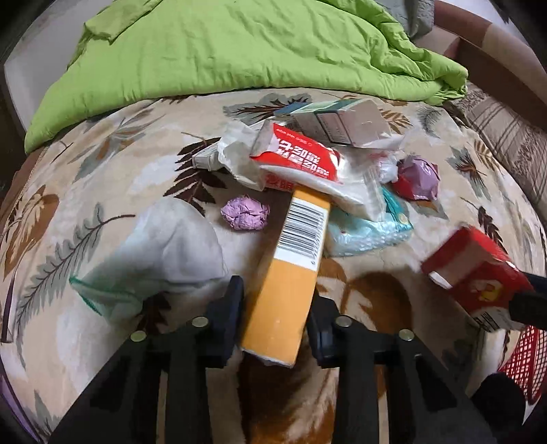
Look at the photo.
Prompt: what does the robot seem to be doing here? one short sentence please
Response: it seems to be picking up items scattered on a patterned bed or couch.

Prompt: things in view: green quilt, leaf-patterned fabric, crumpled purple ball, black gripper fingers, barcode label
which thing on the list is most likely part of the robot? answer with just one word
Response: gripper

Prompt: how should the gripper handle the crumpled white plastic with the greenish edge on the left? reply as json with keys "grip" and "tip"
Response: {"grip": "gentle pinch", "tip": "grab a raised fold and avoid catching the fabric underneath"}

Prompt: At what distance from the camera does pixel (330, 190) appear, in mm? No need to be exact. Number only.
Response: 123

